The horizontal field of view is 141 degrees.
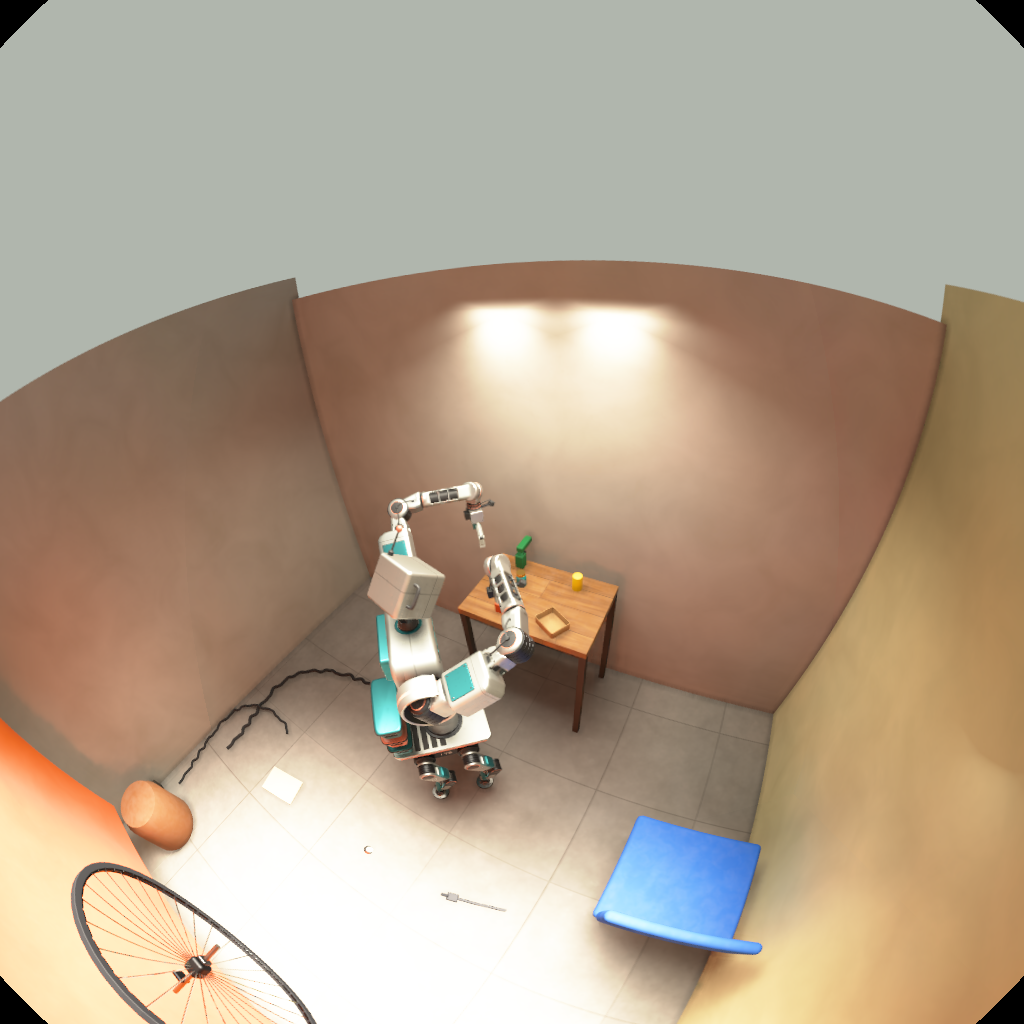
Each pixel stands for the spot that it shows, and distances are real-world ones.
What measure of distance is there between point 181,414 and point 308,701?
81.15 inches

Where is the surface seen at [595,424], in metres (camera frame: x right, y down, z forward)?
(0.364, -0.381, 1.765)

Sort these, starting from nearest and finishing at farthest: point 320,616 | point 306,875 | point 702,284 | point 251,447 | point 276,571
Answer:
point 702,284, point 306,875, point 251,447, point 276,571, point 320,616

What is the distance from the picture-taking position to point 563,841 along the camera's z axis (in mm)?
1699

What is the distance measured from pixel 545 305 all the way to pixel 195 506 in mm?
2236

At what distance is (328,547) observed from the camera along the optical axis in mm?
3072

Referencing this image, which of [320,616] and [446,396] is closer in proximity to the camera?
[446,396]

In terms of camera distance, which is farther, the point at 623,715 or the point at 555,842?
the point at 623,715

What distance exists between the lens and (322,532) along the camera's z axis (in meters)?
2.988

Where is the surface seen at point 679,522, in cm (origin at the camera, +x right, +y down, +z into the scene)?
(77.0, 4.8, 181.0)

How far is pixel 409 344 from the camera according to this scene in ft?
6.576

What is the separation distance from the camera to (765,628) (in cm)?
185.0

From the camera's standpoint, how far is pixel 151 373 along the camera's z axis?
155.9 cm

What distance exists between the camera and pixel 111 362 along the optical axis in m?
1.324

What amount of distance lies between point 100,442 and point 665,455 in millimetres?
2793

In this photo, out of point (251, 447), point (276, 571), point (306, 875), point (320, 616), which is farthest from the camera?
point (320, 616)

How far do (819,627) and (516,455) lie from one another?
182.5 cm

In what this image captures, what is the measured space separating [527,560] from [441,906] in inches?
78.79

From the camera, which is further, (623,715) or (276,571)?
(276,571)

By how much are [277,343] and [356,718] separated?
2.510 m

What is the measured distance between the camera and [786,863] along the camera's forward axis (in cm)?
100.0

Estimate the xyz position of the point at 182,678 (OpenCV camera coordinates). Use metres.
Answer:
(-2.181, 1.102, 1.995)

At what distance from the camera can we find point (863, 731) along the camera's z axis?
38.37 inches
